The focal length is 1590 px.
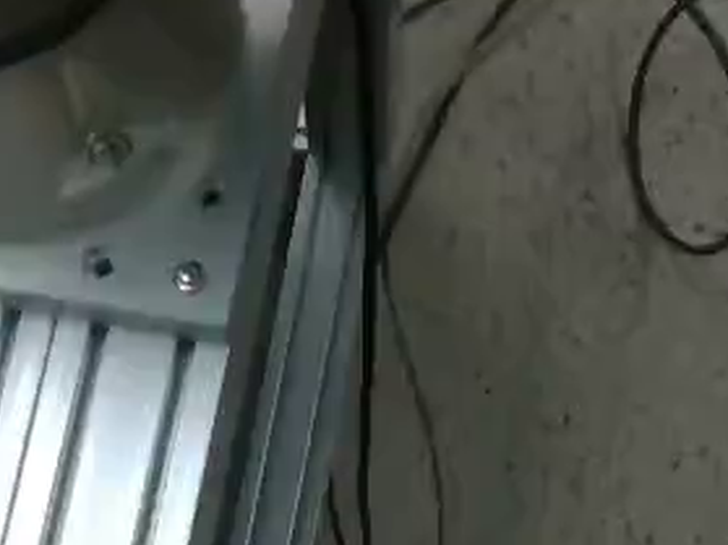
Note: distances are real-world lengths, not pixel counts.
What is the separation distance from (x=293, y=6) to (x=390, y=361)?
84.0 cm

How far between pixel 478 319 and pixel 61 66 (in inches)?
37.82

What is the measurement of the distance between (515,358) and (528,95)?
0.797 ft

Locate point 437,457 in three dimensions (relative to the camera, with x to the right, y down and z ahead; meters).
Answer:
(0.062, 0.155, 1.335)

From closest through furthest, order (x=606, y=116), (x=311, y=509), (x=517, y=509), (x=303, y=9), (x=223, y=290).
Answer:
1. (x=223, y=290)
2. (x=303, y=9)
3. (x=311, y=509)
4. (x=517, y=509)
5. (x=606, y=116)

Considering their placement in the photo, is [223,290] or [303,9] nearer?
[223,290]

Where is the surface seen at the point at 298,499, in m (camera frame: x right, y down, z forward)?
(-0.047, 0.167, 1.167)

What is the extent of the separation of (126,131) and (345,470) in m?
0.862

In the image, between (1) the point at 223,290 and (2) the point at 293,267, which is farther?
(2) the point at 293,267

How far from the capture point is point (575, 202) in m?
1.413

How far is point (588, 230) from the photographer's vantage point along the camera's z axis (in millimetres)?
1405

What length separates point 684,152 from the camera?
1.427 meters

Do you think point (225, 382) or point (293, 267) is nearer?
point (225, 382)

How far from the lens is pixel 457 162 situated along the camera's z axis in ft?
4.679

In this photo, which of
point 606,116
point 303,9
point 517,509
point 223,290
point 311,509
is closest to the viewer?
point 223,290

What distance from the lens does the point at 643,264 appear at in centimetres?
139.3

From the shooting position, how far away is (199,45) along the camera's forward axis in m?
0.491

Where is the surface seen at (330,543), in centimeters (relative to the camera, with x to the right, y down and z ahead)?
(-2.7, 22.4, 130.8)

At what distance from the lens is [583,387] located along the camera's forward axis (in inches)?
53.44

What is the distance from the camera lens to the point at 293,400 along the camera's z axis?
1.185 meters

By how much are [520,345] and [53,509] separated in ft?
2.930

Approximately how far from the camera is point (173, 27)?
1.543 feet

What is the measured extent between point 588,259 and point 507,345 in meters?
0.104
